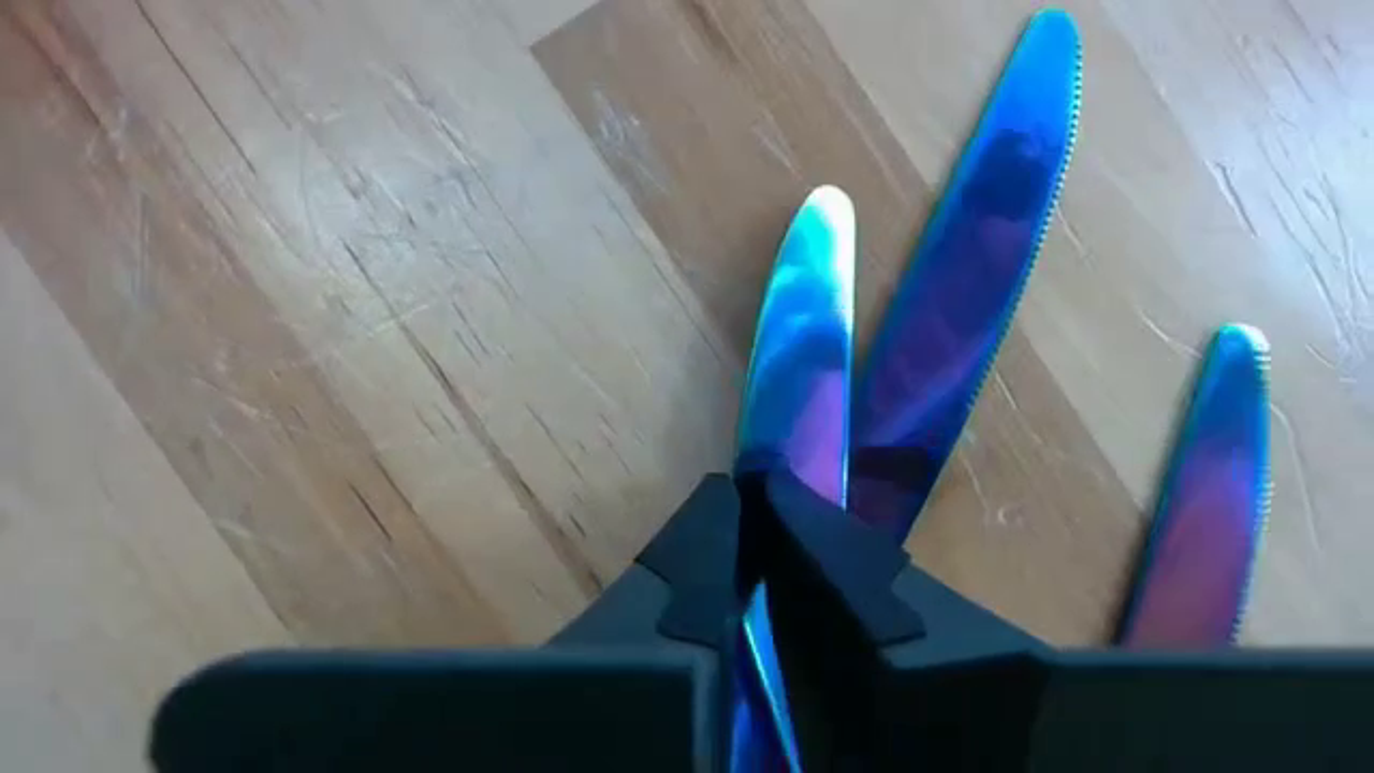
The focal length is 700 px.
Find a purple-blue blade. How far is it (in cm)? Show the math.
Pixel: (947, 321)
Edges: (917, 247), (1019, 293)
Span in the image = √((1019 - 917)² + (293 - 247)²) = 112 px
True span ≈ 1.7 cm
Depth = focal length × true span / span in the image = 700 × 1.7 / 112 = 10.6 cm
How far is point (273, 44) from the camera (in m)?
0.098
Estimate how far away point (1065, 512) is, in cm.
11.0
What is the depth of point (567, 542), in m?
0.105
